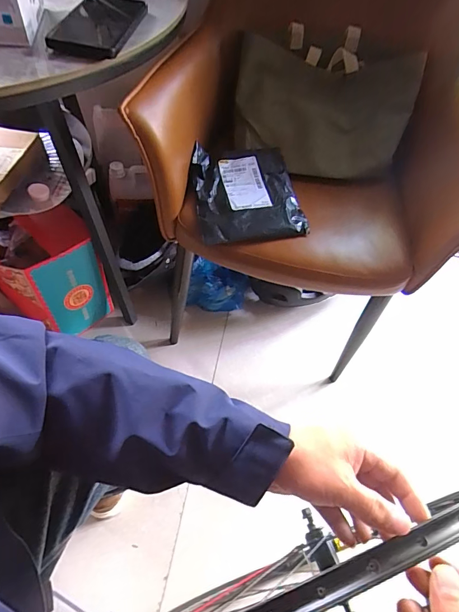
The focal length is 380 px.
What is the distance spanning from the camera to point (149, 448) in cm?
31.1

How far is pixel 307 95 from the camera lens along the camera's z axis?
2.382 ft

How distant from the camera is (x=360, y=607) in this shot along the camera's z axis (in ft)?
2.302

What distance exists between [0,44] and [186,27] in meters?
0.315

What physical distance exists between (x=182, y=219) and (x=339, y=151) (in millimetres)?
345

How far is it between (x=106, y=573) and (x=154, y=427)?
606 millimetres

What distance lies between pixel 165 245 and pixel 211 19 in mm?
479

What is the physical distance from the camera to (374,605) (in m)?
0.693

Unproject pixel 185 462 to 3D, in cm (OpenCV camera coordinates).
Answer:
(-3.7, 13.3, 32.1)

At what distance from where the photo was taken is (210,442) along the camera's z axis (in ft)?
1.041

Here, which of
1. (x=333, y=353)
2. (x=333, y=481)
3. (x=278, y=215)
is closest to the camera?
(x=333, y=481)

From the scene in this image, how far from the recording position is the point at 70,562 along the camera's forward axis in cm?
72.5

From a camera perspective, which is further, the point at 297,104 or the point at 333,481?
the point at 297,104

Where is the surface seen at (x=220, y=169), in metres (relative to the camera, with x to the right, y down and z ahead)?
(-0.016, -0.251, 0.697)

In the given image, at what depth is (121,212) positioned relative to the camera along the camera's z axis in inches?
45.25

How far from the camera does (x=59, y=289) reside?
86.2 centimetres

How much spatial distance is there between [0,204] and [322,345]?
2.668 ft

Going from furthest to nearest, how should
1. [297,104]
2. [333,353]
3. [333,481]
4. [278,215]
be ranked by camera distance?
[333,353]
[297,104]
[278,215]
[333,481]

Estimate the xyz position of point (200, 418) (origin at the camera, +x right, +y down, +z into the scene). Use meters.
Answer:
(-0.024, 0.093, 0.314)

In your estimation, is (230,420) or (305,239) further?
(305,239)

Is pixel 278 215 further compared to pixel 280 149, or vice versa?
pixel 280 149

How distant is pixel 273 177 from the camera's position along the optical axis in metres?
0.701

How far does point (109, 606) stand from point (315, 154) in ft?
3.064
